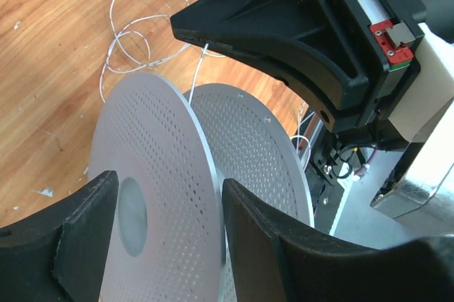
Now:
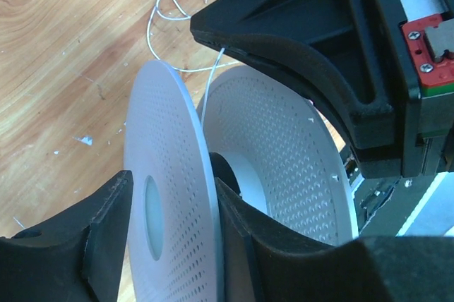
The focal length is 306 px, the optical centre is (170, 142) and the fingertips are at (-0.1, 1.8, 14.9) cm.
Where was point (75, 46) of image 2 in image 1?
[31, 101]
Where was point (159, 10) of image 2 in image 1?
[110, 66]
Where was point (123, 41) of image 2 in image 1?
[77, 95]
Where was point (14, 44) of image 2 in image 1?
out of view
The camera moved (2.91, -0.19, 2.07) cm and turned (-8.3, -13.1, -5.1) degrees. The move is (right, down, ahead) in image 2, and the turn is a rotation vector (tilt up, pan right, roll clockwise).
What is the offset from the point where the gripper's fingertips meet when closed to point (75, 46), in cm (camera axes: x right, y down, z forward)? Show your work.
In image 1: (31, 101)
Lens distortion: small
Without the rotation = (31, 101) rotated by (8.3, 13.1, 5.1) degrees = (112, 50)
Disparity in x = 112 − 75 = 37 px
Pixels from centre = 112 − 170 = -58 px
Depth = (focal length × move right − pixels from centre × move ahead) / disparity = (306 × 2.91 − (-58) × 2.07) / 37 = (890.46 − (-120.06)) / 37 = 1010.52 / 37 = 27.3 cm
Right of the camera ≈ -8.6 cm
Down from the camera ≈ -8.7 cm
Offset = (right, down, depth) − fingertips = (-8.6, -8.7, 27.3) − (-0.1, 1.8, 14.9) = (-8.5, -10.5, 12.4) cm
Between the fingers? no
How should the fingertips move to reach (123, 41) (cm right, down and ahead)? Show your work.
In image 1: (77, 95)
Lens distortion: small
Without the rotation = (77, 95) rotated by (8.3, 13.1, 5.1) degrees = (154, 46)
Disparity in x = 154 − 123 = 31 px
Pixels from centre = 154 − 170 = -16 px
Depth = (focal length × move right − pixels from centre × move ahead) / disparity = (306 × 2.91 − (-16) × 2.07) / 31 = (890.46 − (-33.12)) / 31 = 923.58 / 31 = 29.8 cm
Right of the camera = (x − centre x) × depth / focal length = (123 − 170) × 29.8 / 306 = -4.6 cm
Down from the camera = (y − centre y) × depth / focal length = (41 − 142) × 29.8 / 306 = -9.8 cm
Offset = (right, down, depth) − fingertips = (-4.6, -9.8, 29.8) − (-0.1, 1.8, 14.9) = (-4.5, -11.6, 14.9) cm
Between the fingers? no
